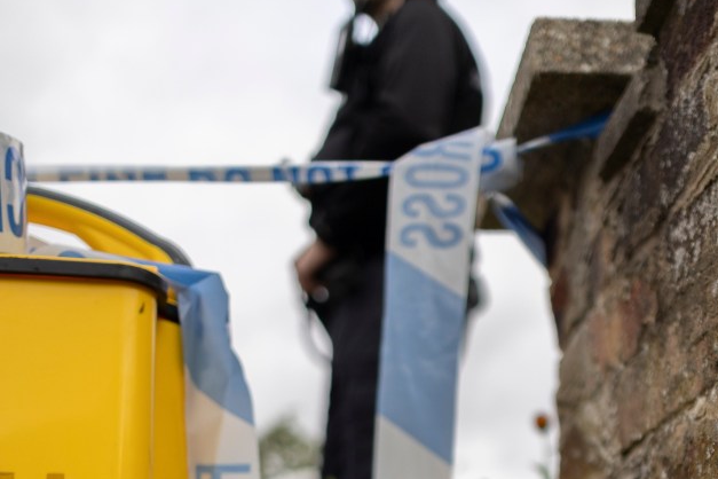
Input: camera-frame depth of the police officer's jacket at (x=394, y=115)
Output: About 308.5 centimetres.
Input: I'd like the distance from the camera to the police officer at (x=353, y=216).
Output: It's 319.4 centimetres away.
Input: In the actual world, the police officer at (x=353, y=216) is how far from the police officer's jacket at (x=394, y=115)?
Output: That's roughly 23.4 centimetres.
